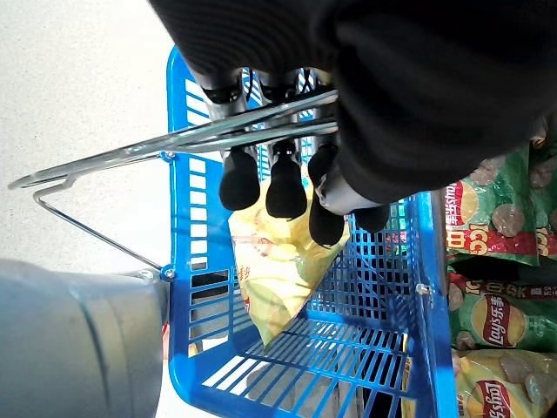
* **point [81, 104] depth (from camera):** 0.52 metres.
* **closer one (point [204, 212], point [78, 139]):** Point [204, 212].
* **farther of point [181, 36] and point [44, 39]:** Point [44, 39].
